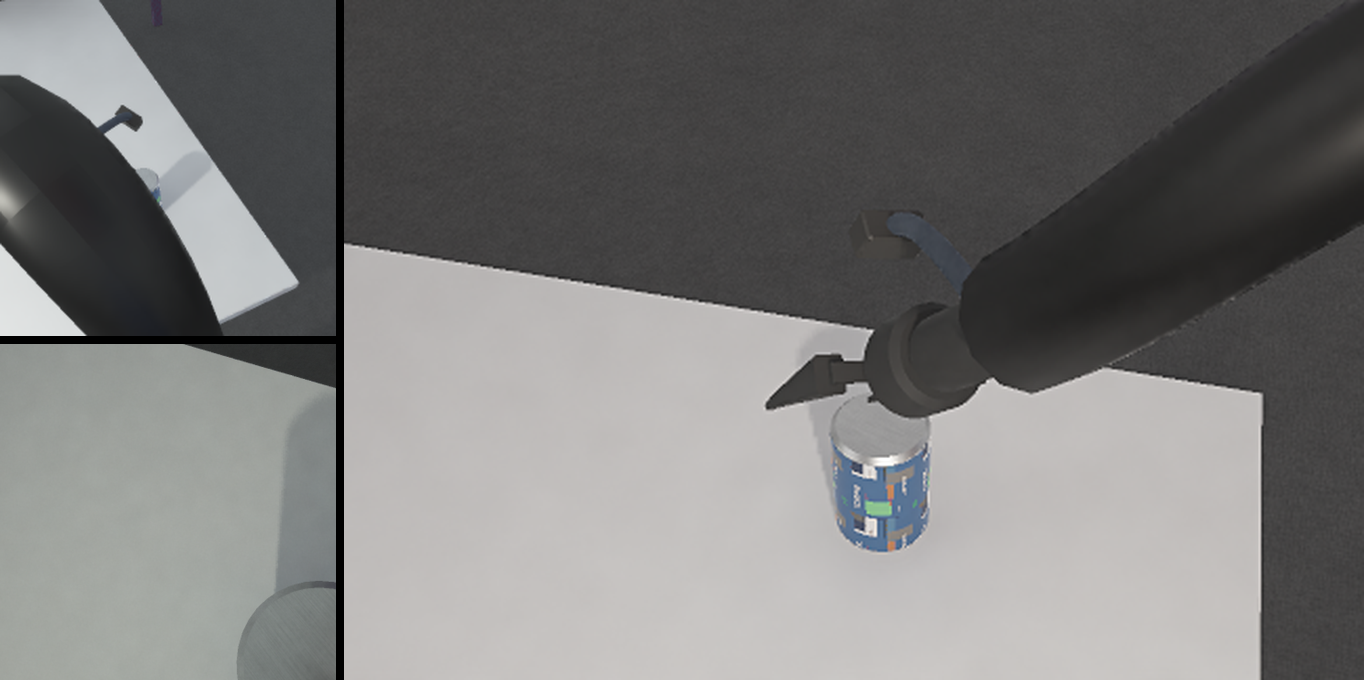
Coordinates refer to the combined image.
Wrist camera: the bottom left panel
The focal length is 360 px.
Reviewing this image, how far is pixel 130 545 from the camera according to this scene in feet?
1.09

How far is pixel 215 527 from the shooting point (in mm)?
306

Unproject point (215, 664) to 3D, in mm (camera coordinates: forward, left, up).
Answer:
(259, -36, -114)

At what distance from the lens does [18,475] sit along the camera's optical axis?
43.1cm

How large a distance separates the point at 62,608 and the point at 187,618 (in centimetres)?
12.2

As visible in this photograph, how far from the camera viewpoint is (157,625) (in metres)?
0.29

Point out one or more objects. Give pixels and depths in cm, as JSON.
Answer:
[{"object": "can", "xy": [335, 663], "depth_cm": 13.7}]

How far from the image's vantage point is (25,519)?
15.67 inches

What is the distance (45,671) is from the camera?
314mm

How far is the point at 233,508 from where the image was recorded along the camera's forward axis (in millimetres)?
306

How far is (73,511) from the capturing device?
0.38 metres

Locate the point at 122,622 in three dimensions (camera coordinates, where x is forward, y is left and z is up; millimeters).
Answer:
(304, 38, -94)

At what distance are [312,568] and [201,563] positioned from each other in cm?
8.9
